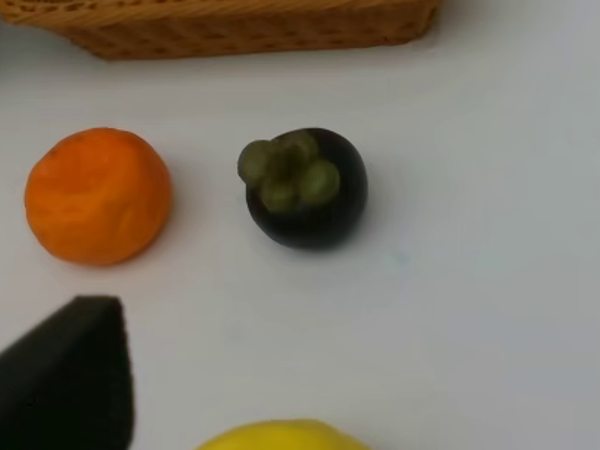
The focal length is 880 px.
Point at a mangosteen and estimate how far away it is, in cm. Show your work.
Location: (305, 181)
Edges: (290, 131), (323, 248)
Size in pixels = √((323 - 290)² + (248 - 131)²) = 122 px
Physical size ≈ 5.9 cm
Distance = focal length · physical size / size in pixels = 880 · 5.9 / 122 = 42.6 cm
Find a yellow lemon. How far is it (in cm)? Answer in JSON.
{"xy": [254, 433], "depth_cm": 34.5}
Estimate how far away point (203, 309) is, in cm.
44.3
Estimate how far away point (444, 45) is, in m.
0.552
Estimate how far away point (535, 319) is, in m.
0.415
